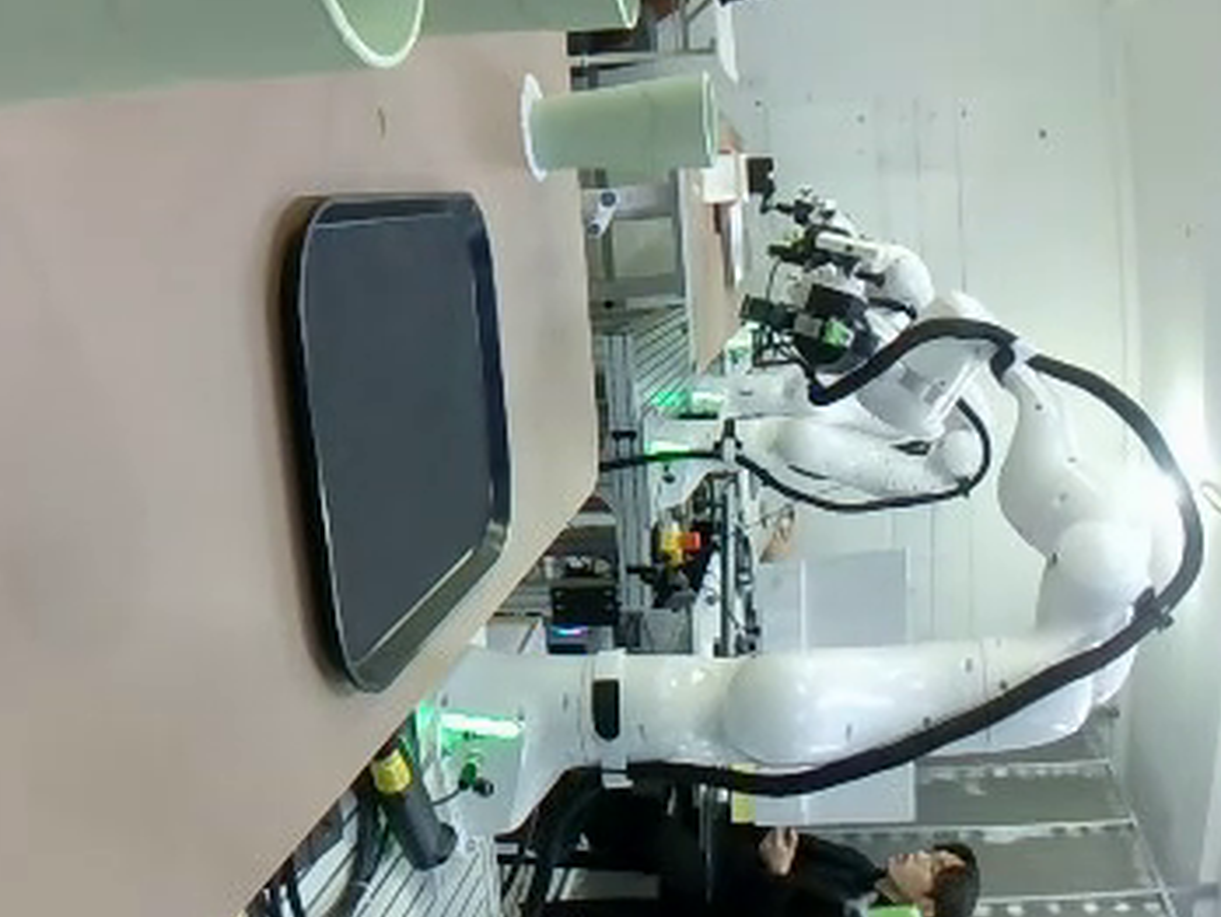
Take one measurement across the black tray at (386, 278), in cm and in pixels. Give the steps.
Physical size ≈ 26.5 cm
Opposite edges: (379, 197), (421, 647)
Apparent size = √((421 − 379)² + (647 − 197)²) = 452 px
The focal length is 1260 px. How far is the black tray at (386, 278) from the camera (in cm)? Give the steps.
Depth = focal length × physical size ÷ apparent size = 1260 × 26.5 ÷ 452 = 73.9 cm
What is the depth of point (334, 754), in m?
0.64
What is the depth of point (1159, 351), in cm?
419.5
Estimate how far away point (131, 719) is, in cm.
46.2
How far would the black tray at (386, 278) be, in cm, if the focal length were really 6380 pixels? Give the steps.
Depth = focal length × physical size ÷ apparent size = 6380 × 26.5 ÷ 452 = 374.0 cm
